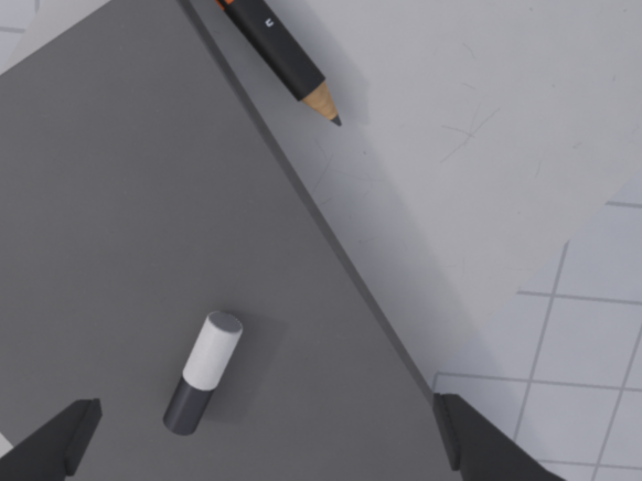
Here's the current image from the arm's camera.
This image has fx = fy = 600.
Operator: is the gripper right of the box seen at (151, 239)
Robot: yes
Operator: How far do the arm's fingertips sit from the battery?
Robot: 0.09 m, roughly.
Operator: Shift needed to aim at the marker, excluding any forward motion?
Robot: Adjust 0.01 m to the left and 0.08 m up.
